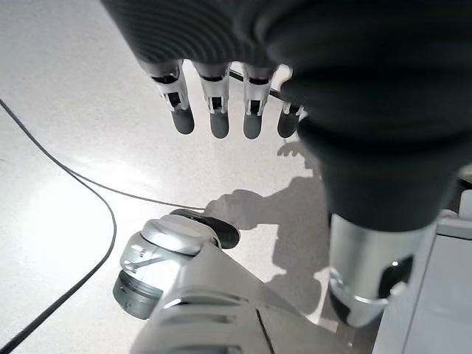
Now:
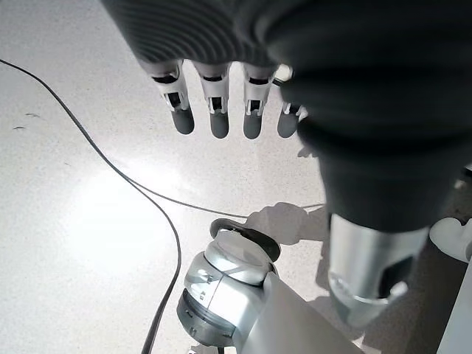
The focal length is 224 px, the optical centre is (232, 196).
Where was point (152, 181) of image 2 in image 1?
[101, 174]
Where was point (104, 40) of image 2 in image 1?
[39, 27]
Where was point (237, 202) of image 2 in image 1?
[194, 191]
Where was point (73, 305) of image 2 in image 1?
[19, 313]
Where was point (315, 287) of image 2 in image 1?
[274, 268]
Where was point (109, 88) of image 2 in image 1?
[47, 76]
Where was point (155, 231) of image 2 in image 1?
[108, 227]
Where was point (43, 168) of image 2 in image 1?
out of view
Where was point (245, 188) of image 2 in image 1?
[201, 177]
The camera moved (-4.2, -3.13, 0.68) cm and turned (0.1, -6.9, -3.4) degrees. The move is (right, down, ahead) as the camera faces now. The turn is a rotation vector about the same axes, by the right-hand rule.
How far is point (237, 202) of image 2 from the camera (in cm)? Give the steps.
Same point in image 1: (194, 191)
Lens distortion: small
With the camera's turn undone = (194, 191) rotated by (-0.1, 6.9, 3.4) degrees = (222, 190)
Parallax in x = 222 - 237 = -15 px
Pixels from centre = 222 - 232 = -10 px
Depth = (focal length · move right - pixels from centre · move ahead) / parallax = (224 · (-4.2) - (-10) · 0.68) / (-15) = (-940.8 - (-6.8)) / (-15) = -934 / (-15) = 62.3 cm
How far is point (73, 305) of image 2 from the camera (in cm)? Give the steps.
Same point in image 1: (19, 313)
Lens distortion: small
With the camera's turn undone = (19, 313) rotated by (-0.1, 6.9, 3.4) degrees = (59, 291)
Parallax in x = 59 - 73 = -14 px
Pixels from centre = 59 - 232 = -173 px
Depth = (focal length · move right - pixels from centre · move ahead) / parallax = (224 · (-4.2) - (-173) · 0.68) / (-14) = (-940.8 - (-117.64)) / (-14) = -823.16 / (-14) = 58.8 cm
